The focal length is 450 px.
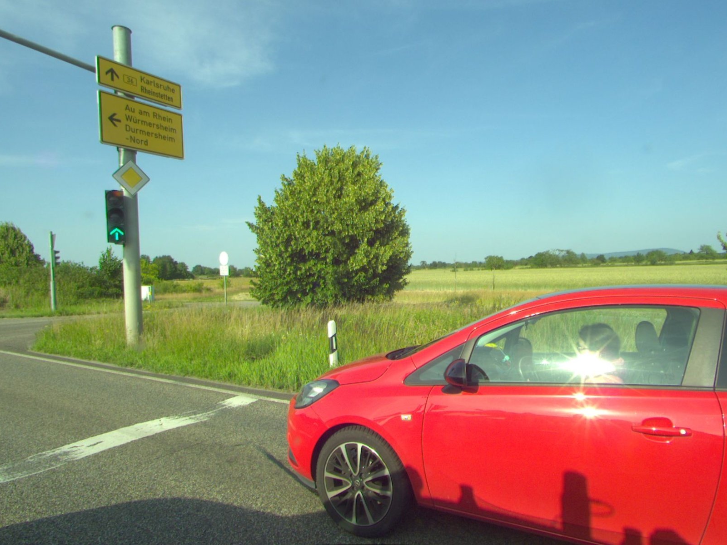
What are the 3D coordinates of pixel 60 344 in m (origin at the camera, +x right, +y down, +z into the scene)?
(-7.10, 1.61, 10.41)

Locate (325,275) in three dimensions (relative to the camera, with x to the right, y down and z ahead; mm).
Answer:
(-1491, 127, 17471)

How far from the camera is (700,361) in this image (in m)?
2.91

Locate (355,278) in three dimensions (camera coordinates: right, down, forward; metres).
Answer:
(-0.32, 0.23, 17.34)

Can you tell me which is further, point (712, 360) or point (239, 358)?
point (239, 358)

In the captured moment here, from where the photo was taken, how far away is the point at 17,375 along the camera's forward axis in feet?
24.6

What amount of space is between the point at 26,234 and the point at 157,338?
39.1 m

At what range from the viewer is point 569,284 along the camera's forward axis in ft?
145

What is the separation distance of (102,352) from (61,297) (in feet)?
70.5

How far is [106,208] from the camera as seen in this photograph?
9768 mm

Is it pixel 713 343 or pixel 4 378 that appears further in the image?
pixel 4 378

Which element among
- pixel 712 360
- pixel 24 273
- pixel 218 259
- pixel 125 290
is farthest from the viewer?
pixel 125 290

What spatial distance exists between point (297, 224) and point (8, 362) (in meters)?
10.2

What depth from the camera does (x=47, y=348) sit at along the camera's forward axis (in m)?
10.3

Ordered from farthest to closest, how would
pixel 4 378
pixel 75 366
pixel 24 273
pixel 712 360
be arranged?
pixel 24 273 → pixel 75 366 → pixel 4 378 → pixel 712 360

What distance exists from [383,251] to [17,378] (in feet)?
41.0

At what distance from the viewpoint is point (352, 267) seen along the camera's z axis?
17239mm

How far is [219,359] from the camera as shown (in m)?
8.20

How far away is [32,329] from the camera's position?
14.9 metres

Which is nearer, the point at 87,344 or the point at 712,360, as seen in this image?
the point at 712,360

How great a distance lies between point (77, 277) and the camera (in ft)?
95.6

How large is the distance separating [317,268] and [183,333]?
799cm

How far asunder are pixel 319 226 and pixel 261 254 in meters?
2.55
